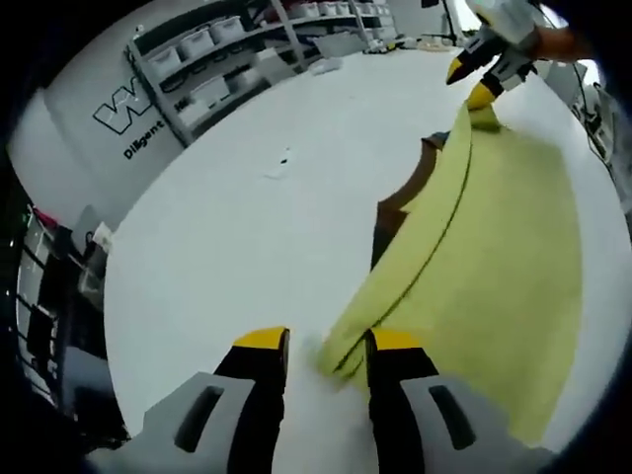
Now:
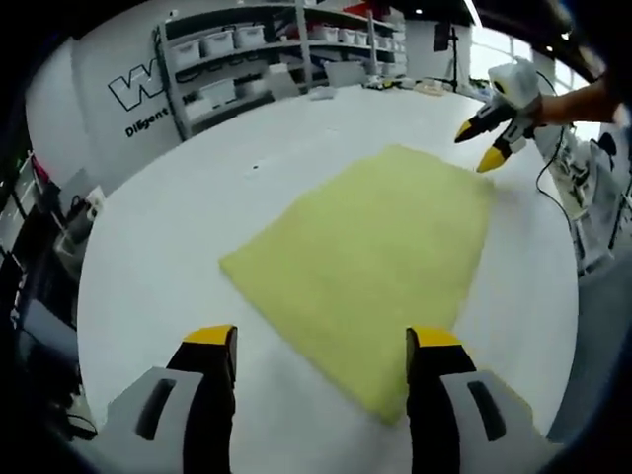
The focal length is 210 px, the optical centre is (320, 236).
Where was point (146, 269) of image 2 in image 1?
[173, 330]
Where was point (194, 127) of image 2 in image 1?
[193, 132]
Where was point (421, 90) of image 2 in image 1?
[424, 48]
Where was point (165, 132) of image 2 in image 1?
[164, 145]
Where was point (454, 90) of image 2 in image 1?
[454, 44]
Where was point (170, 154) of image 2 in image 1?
[175, 164]
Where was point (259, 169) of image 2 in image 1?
[285, 162]
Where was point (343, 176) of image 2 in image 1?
[407, 158]
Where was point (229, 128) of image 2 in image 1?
[232, 123]
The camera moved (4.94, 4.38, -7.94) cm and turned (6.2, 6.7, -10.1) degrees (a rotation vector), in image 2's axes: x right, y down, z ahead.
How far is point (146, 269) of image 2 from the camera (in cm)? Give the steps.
Same point in image 1: (173, 330)
Lens distortion: too large to triangulate
Depth by eye ≈ 22.4 cm
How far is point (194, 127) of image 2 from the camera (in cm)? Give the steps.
Same point in image 1: (193, 132)
Lens distortion: too large to triangulate
Depth by eye ≈ 177.4 cm
